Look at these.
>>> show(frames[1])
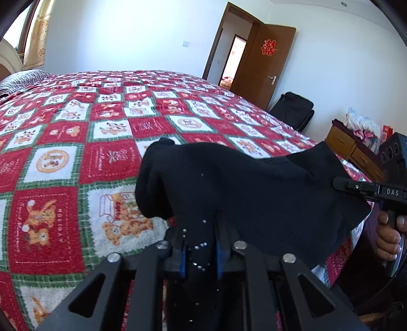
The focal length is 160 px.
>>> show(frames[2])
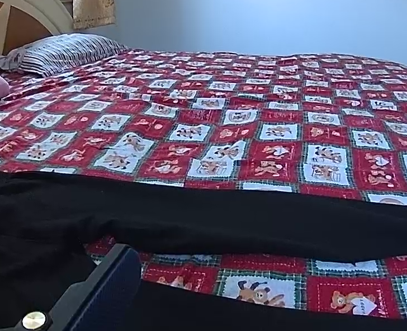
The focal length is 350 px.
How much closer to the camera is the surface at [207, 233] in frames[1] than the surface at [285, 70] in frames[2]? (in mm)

1177 millimeters

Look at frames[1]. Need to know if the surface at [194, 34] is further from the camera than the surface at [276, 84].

No

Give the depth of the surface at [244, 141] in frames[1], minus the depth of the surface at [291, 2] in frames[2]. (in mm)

-1830 millimeters

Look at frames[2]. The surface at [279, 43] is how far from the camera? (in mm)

2326 millimeters

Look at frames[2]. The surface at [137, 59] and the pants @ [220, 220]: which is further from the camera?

The surface at [137, 59]

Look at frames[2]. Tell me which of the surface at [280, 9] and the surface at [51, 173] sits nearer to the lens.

The surface at [51, 173]

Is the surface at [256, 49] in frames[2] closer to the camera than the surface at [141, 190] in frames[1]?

No

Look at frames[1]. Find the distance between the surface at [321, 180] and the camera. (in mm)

184 millimeters

